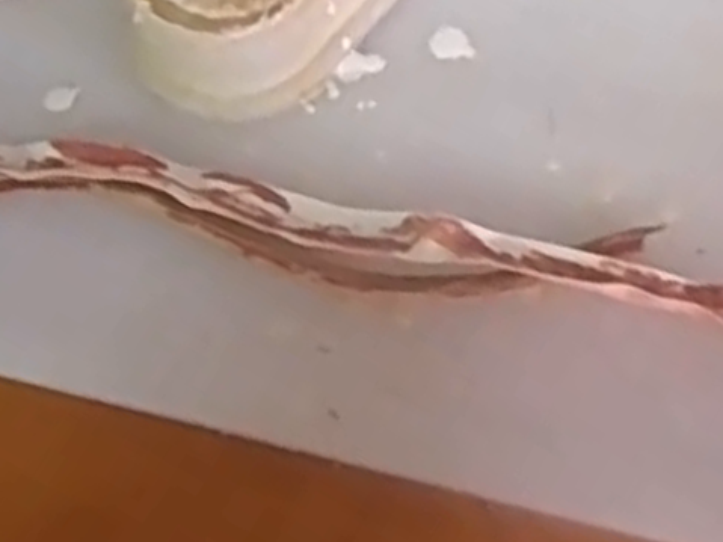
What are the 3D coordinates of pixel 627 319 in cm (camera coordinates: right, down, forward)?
(8.4, 1.5, 38.0)

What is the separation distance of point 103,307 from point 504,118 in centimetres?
15.5

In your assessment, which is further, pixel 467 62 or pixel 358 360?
pixel 467 62

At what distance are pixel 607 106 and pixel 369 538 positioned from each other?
0.571 feet

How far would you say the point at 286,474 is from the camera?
0.378 metres

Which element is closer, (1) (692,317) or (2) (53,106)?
(1) (692,317)

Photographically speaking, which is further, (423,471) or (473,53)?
(473,53)

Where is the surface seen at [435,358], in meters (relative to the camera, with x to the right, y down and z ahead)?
(0.024, 0.028, 0.383)

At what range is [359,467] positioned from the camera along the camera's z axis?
0.377 m

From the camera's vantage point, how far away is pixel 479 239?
392 mm

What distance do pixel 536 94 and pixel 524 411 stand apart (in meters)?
0.119

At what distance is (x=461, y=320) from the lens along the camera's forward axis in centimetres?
38.6

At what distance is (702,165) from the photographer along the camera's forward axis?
412 millimetres

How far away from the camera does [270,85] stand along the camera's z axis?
1.363ft

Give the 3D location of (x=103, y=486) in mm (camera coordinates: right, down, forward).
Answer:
(-84, 70, 383)

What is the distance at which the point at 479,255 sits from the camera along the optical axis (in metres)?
0.390

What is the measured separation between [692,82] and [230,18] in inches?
6.50

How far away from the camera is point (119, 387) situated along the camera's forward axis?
0.385 m

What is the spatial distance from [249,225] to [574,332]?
0.114 m

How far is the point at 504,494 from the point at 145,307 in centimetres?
13.1

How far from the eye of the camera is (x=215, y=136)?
424 millimetres
